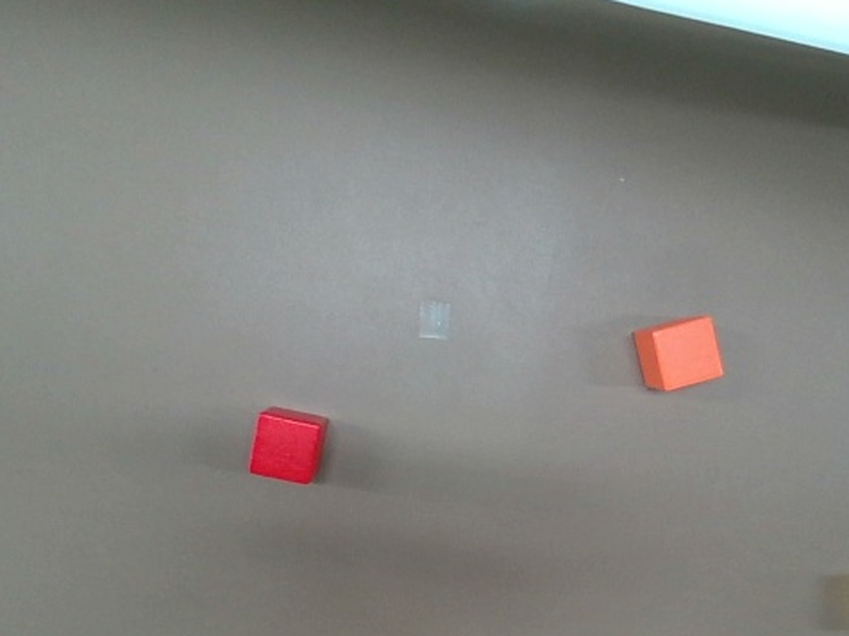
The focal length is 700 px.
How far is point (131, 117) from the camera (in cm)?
54.6
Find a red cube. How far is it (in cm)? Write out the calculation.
Pixel: (286, 445)
Edge pixels: (252, 439), (324, 452)
Size in the image = √((324 − 252)² + (452 − 439)²) = 73 px
Real size ≈ 5.7 cm
Distance = focal length × real size ÷ size in the image = 700 × 5.7 ÷ 73 = 54.7 cm
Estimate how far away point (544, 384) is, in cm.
58.9
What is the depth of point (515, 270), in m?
0.58
